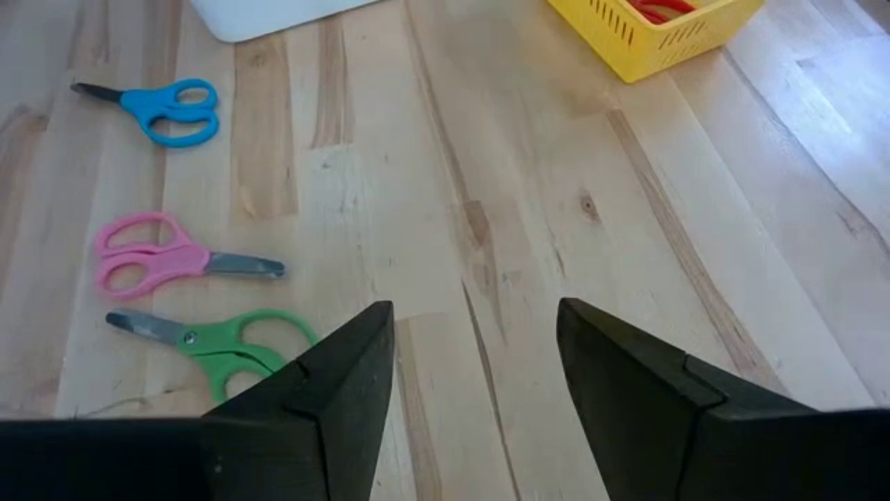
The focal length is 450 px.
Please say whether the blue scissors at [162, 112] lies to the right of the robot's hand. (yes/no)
no
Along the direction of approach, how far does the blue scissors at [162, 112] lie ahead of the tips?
about 23.2cm
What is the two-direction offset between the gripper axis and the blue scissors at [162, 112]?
left 20.8cm; up 3.4cm
